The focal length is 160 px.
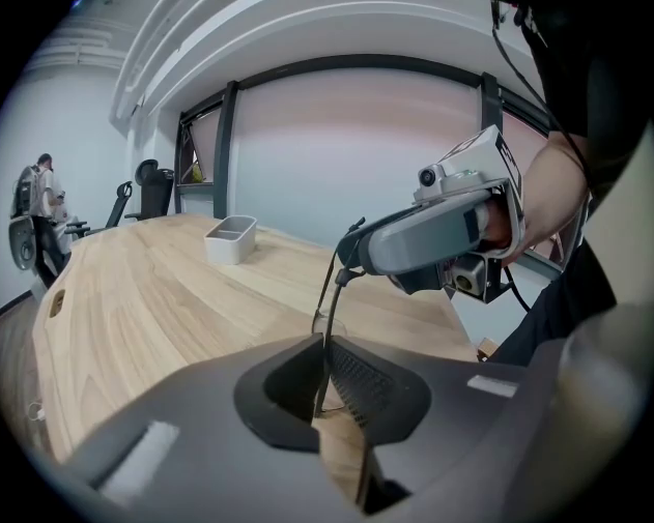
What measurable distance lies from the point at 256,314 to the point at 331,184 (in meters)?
0.855

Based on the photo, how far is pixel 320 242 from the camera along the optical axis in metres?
1.027

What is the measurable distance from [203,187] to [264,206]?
0.764m

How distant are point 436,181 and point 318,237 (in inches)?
35.98

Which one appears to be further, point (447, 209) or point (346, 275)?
point (346, 275)

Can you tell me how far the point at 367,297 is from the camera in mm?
302

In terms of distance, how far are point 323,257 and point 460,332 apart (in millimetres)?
379

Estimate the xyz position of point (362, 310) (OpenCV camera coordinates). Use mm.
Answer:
(62, 86, 266)

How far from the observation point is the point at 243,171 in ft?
3.409

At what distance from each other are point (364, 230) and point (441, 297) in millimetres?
353

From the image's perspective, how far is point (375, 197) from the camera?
2.657 feet

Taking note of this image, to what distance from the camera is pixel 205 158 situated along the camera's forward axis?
4.010ft

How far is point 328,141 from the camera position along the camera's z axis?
78.1cm

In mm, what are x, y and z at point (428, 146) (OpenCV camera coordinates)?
(526, -592, 613)

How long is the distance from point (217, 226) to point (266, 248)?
0.508 ft

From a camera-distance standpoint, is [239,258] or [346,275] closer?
[346,275]

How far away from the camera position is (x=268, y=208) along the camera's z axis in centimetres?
107.6

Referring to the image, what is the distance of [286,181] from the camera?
3.139ft

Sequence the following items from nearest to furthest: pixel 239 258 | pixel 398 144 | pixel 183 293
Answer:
pixel 183 293
pixel 239 258
pixel 398 144

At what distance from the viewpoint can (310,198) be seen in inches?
37.12

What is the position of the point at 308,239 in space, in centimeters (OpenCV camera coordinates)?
(-12.7, -14.9, 105.3)

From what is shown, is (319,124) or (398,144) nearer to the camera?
(398,144)

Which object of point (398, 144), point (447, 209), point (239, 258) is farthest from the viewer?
point (398, 144)
